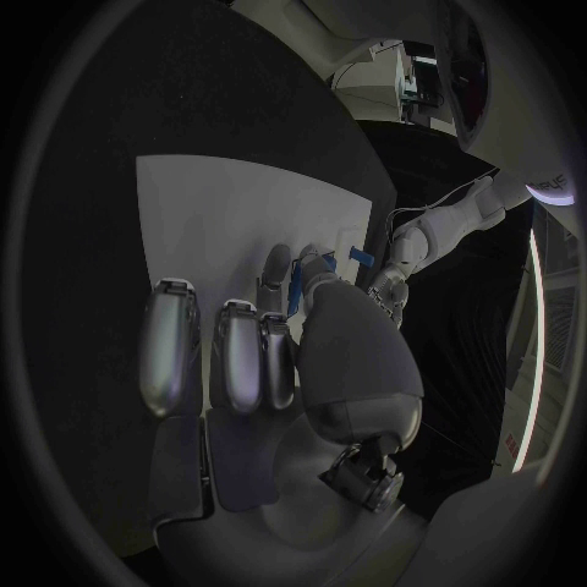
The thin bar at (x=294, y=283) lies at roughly 20 cm from the camera.
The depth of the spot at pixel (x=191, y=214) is 10 cm.
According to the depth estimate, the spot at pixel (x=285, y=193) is 15 cm from the camera.
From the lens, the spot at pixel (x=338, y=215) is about 25 cm away.
